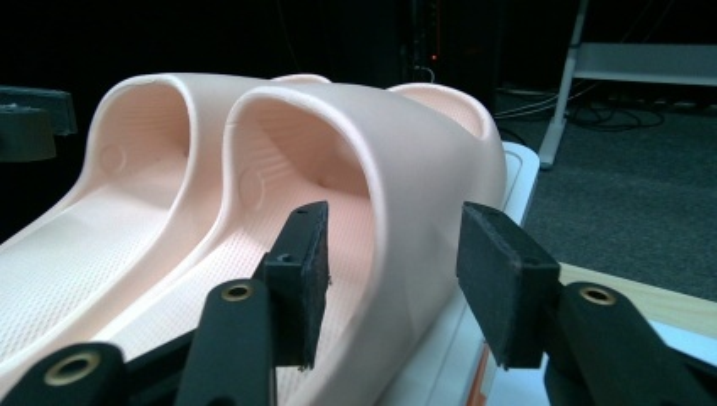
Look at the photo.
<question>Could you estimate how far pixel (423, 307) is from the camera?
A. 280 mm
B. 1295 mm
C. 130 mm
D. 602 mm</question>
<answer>C</answer>
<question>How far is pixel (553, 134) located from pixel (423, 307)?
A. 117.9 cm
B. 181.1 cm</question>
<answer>B</answer>
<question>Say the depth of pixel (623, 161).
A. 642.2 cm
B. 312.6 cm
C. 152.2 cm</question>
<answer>C</answer>
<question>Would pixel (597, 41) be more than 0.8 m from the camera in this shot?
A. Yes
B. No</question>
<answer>A</answer>
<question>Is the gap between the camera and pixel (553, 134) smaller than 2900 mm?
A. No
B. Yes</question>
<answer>B</answer>
